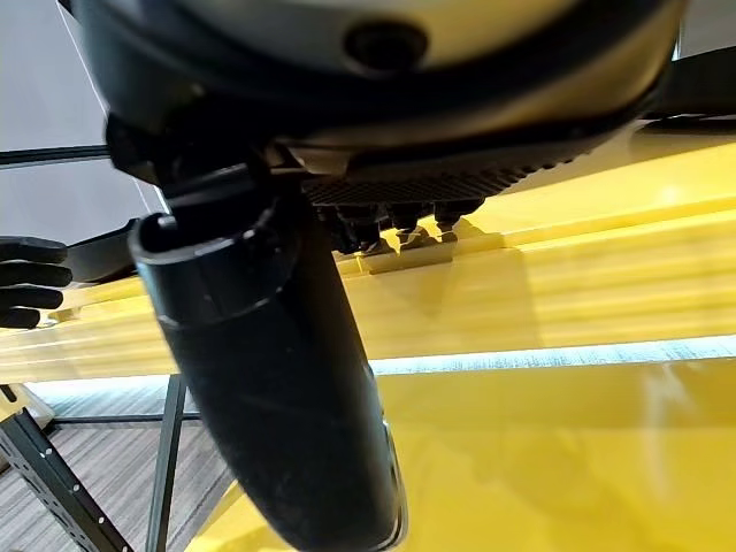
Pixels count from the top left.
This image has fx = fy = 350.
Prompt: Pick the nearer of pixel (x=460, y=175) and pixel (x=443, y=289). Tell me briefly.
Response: The nearer one is pixel (x=460, y=175).

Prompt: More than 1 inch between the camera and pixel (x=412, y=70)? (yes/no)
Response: Yes.

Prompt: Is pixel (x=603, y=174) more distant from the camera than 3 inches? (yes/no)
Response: Yes.

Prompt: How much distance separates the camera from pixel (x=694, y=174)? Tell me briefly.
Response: The camera is 5.5 inches from pixel (x=694, y=174).

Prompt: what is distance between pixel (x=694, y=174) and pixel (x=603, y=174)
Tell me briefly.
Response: Looks like 1.4 inches.

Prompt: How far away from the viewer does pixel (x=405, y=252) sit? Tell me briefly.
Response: It's about 5.9 inches away.

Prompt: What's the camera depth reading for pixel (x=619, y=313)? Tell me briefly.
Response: Its depth is about 5.1 inches.

